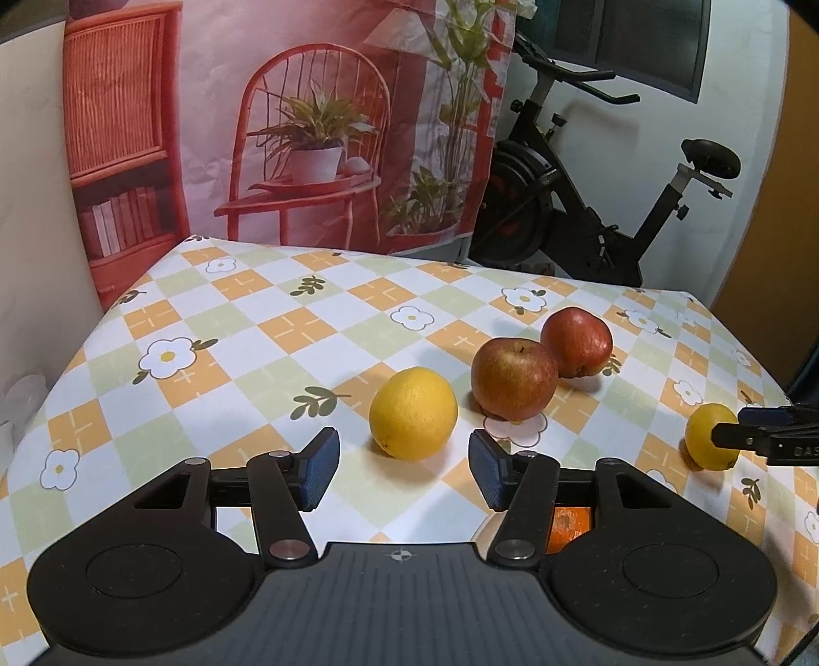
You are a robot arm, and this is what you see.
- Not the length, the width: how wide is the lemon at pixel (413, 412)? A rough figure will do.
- Close to 2 inches.
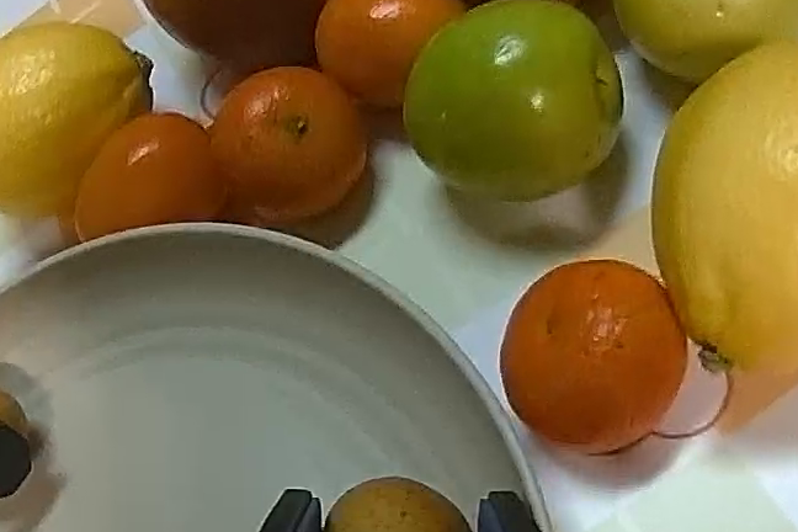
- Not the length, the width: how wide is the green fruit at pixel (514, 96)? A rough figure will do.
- Close to 2 inches.
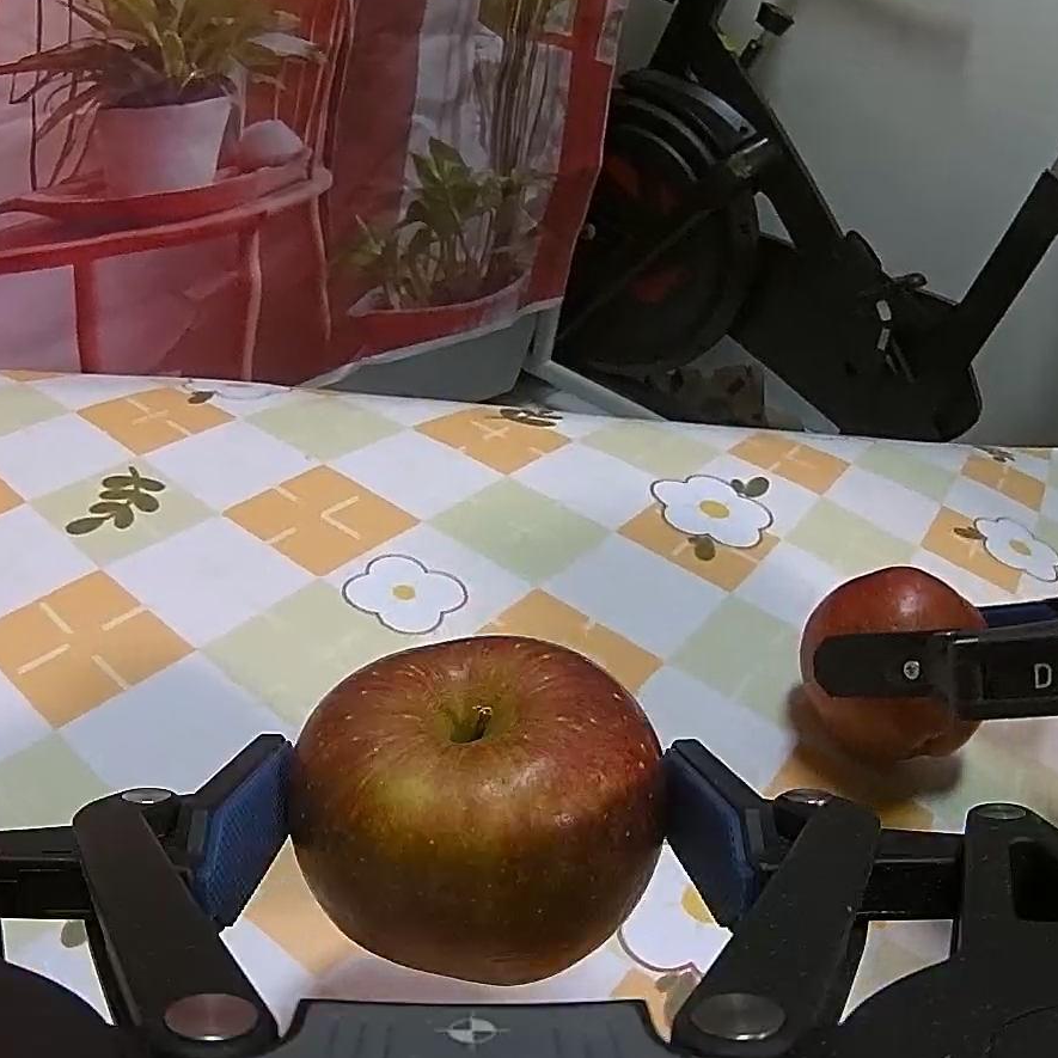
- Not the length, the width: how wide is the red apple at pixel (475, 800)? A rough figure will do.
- Close to 2 inches.
